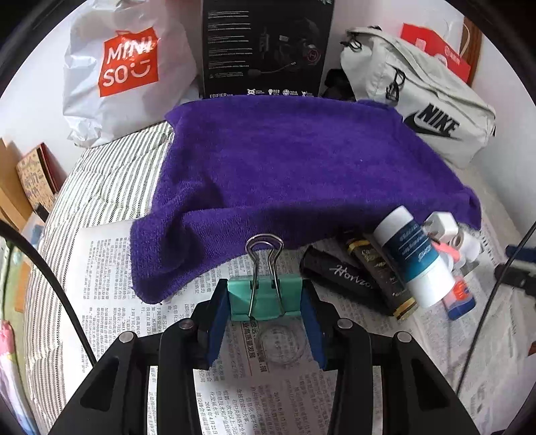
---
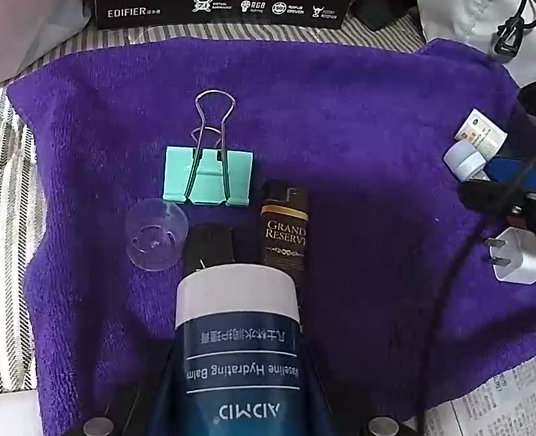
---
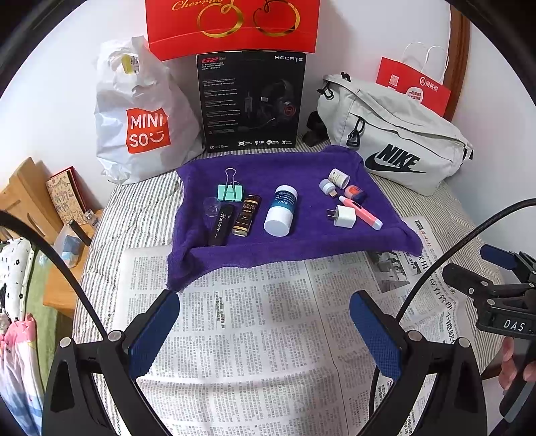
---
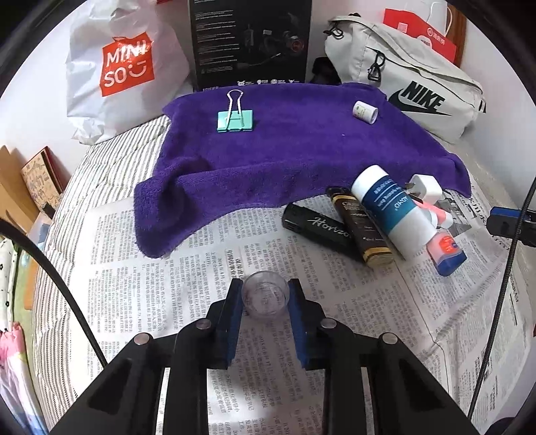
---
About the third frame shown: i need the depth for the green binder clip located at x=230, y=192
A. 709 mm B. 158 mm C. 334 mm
C
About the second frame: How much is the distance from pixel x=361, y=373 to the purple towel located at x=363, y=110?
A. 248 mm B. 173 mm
B
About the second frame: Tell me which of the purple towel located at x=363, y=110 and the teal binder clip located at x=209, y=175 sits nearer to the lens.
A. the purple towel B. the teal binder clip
B
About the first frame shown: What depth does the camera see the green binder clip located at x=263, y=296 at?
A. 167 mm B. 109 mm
B
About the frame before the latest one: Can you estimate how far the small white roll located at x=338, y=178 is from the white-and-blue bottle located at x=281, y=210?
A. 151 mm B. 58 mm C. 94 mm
A
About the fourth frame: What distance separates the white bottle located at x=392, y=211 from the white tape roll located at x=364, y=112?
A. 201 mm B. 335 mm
A
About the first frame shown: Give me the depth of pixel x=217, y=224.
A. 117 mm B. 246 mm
A
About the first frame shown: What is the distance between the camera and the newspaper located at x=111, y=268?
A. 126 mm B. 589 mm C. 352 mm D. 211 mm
A
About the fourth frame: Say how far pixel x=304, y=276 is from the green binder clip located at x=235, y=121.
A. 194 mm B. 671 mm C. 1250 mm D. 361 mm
A
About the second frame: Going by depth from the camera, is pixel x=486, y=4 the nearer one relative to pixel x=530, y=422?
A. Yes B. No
B
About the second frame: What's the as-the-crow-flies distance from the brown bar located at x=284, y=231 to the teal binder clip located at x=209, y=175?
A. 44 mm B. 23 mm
A
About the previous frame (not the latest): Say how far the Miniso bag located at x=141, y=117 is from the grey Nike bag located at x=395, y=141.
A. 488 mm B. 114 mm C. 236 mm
A
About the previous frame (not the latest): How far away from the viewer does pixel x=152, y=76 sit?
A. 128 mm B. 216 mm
B
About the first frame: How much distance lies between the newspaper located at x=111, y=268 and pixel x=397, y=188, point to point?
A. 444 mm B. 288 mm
B
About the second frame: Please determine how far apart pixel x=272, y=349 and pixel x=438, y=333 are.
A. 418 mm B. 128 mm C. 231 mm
B
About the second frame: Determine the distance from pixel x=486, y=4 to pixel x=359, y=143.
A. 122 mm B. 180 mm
B
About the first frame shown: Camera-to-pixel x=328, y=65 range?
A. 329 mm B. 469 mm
A
